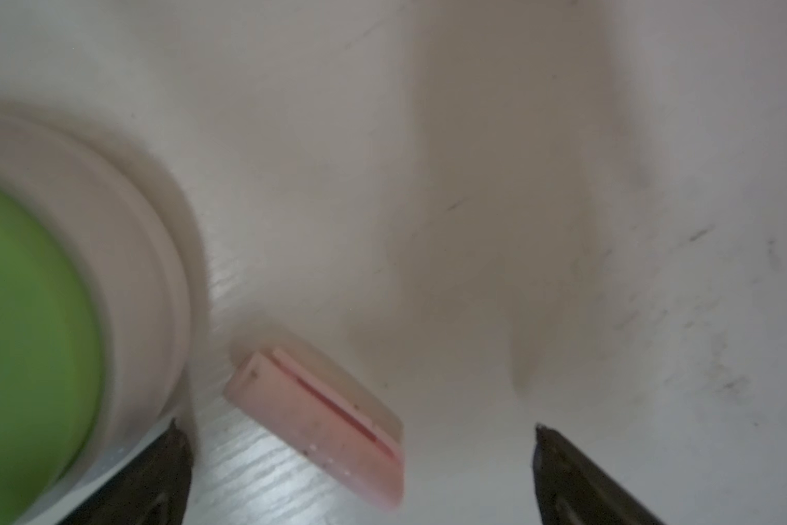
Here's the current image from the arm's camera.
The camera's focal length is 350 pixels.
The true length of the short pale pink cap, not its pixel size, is 5.8cm.
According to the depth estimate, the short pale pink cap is 9.4cm from the camera.
